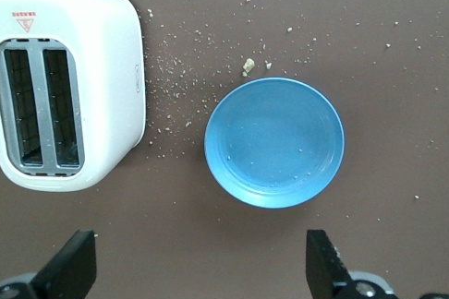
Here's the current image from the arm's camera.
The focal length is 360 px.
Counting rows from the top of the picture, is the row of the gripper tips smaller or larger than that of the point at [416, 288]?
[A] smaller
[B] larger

A

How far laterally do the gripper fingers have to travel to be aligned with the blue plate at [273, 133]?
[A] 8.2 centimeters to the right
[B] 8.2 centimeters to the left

A

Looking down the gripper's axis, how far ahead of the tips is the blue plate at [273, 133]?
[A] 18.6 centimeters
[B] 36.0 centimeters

B

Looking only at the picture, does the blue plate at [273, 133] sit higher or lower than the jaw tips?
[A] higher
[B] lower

A

